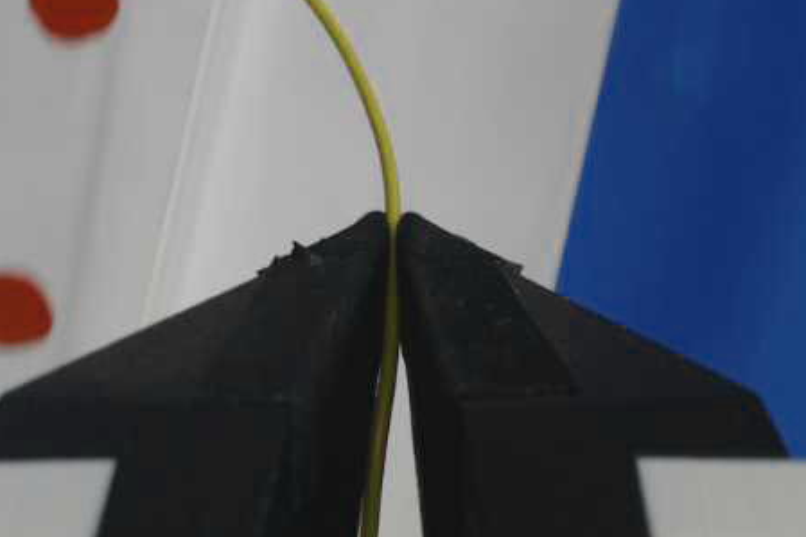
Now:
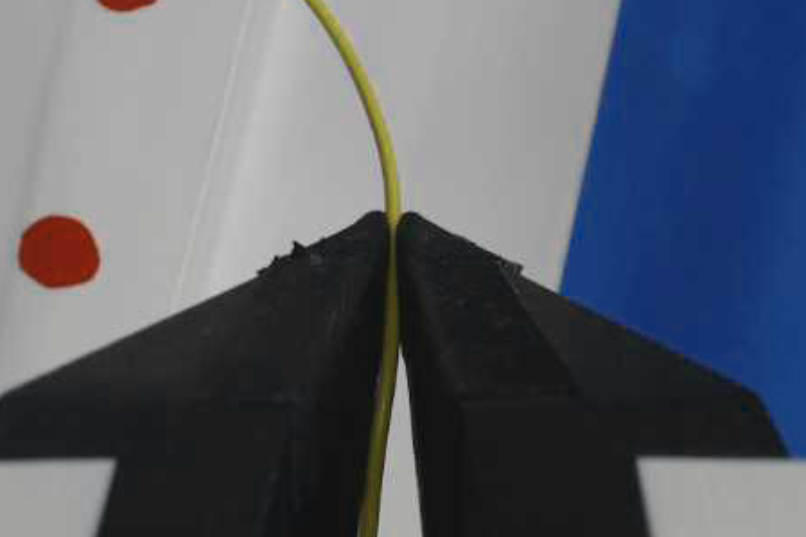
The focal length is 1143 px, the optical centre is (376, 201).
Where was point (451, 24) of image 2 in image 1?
[439, 34]
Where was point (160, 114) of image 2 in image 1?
[117, 155]
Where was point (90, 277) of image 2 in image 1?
[47, 331]
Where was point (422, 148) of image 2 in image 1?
[409, 171]
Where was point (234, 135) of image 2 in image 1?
[203, 164]
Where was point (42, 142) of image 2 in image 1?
out of view
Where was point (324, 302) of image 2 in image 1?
on the gripper
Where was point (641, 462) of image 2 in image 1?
on the gripper
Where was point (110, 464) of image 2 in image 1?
on the gripper
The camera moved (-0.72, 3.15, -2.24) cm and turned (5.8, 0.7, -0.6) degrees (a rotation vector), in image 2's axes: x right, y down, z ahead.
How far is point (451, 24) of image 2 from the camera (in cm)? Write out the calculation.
Match in image 1: (439, 34)
Lens distortion: small
Corrected for the turn = (439, 34) rotated by (-5.8, -0.7, 0.6) degrees = (426, 151)
Disparity in y = 151 − 24 = 127 px
Pixels from centre = 151 − 201 = -50 px
Depth = (focal length × move down − pixels from centre × move ahead) ÷ disparity = (1143 × 3.15 − (-50) × (-2.24)) ÷ 127 = (3600.45 − 112) ÷ 127 = 3488.45 ÷ 127 = 27.5 cm
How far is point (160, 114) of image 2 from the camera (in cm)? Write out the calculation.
Match in image 1: (117, 155)
Lens distortion: small
Corrected for the turn = (117, 155) rotated by (-5.8, -0.7, 0.6) degrees = (102, 268)
Disparity in y = 268 − 114 = 154 px
Pixels from centre = 268 − 201 = 67 px
Depth = (focal length × move down − pixels from centre × move ahead) ÷ disparity = (1143 × 3.15 − 67 × (-2.24)) ÷ 154 = (3600.45 − (-150.08)) ÷ 154 = 3750.53 ÷ 154 = 24.4 cm
